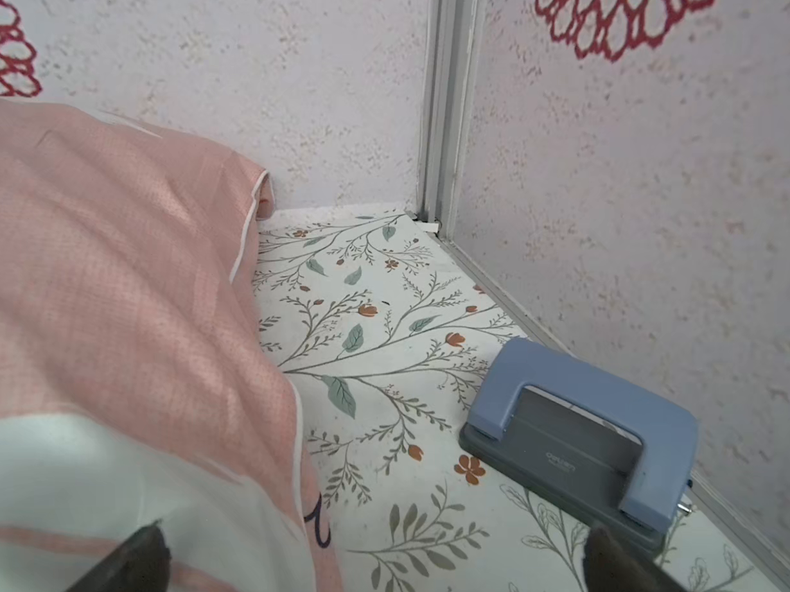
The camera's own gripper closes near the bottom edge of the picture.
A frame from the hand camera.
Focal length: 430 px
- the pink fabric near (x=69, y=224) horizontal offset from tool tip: 13.0 cm left.
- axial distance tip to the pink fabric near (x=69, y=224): 11.1 cm.
